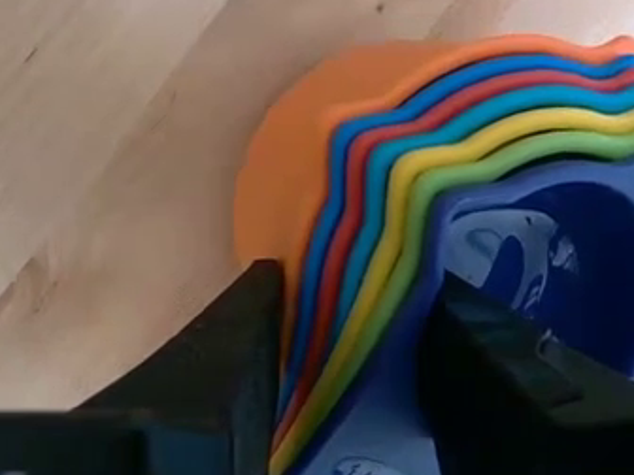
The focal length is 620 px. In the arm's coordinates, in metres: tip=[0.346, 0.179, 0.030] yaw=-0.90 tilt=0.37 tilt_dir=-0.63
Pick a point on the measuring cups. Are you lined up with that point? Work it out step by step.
Measuring cups: pixel (483, 193)
Going straight down, the gripper lands at: (266, 206)
Gap right in the picture ≈ 0.008 m
Gap up in the picture ≈ 0.022 m
Picture right, in the arm's axes = (cos(yaw), sin(yaw)) = (cos(-0.90), sin(-0.90)) = (0.622, -0.783)
Picture up, in the arm's axes = (-sin(yaw), cos(yaw)) = (0.783, 0.622)
Move = gap right * picture right + gap up * picture up = 0.008 * (0.622, -0.783) + 0.022 * (0.783, 0.622) = (0.022, 0.007) m
Goal = tip + move = (0.346, 0.179) + (0.022, 0.007) = (0.368, 0.186) m
Distance to move = sqrt(0.022^2 + 0.007^2) = 0.023 m
Lined up (within 0.02 m)? 0.023 >= 0.02, so no
